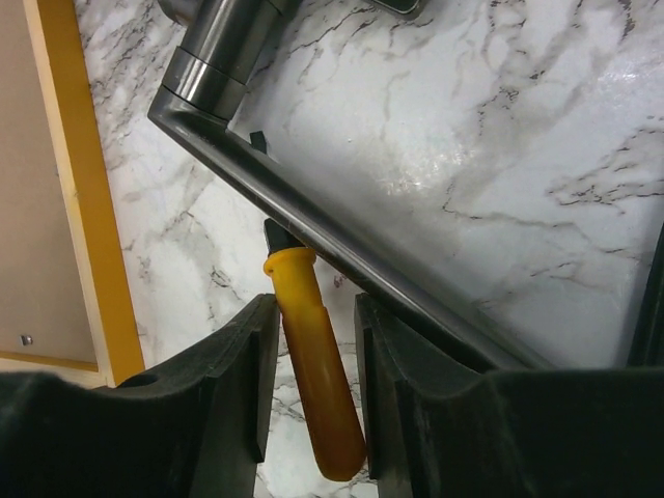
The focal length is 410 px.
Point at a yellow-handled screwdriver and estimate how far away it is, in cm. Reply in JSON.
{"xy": [330, 415], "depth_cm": 12.3}
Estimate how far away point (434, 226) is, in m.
0.137
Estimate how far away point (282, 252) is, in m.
0.139
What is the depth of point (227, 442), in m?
0.076
